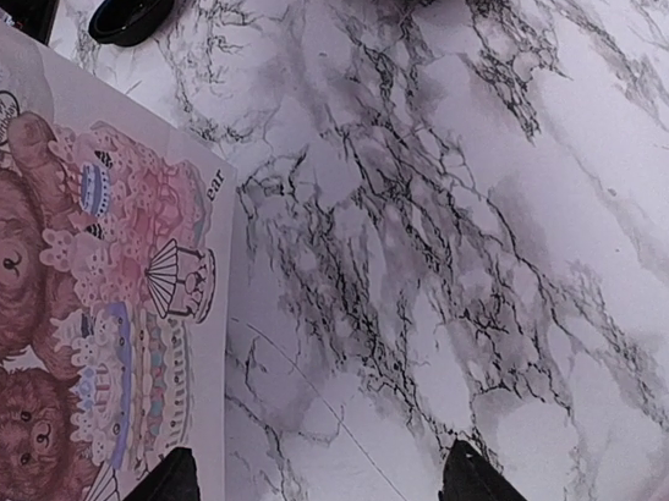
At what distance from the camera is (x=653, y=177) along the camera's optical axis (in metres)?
0.200

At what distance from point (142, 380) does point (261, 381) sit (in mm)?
83

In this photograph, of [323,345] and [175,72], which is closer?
[323,345]

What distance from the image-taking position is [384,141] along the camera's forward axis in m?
0.238

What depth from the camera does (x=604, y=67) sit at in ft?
0.722

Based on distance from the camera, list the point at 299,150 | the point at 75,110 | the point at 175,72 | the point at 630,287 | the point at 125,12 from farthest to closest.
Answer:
the point at 125,12 → the point at 175,72 → the point at 299,150 → the point at 630,287 → the point at 75,110

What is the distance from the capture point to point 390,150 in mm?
236

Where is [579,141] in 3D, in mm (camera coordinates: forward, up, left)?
(214, 64, -144)

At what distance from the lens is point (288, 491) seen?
0.204m

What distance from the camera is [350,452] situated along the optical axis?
0.203 m

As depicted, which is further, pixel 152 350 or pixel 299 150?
pixel 299 150

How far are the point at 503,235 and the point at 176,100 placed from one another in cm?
23.6

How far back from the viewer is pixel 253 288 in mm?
234

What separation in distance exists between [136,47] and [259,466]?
13.19 inches

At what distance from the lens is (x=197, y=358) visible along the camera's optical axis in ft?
0.605

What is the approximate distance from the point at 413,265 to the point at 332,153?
8.1 cm

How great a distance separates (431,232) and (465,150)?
0.052 m

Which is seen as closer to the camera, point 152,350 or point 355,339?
point 152,350

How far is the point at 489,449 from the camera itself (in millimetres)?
189

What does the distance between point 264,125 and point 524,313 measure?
189 mm

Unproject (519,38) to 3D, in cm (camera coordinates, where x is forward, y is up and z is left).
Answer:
(23.6, 13.9, -12.2)

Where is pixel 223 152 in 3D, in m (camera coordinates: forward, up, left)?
(0.259, 0.063, 0.071)

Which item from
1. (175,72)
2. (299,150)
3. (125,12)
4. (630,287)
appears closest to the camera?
(630,287)
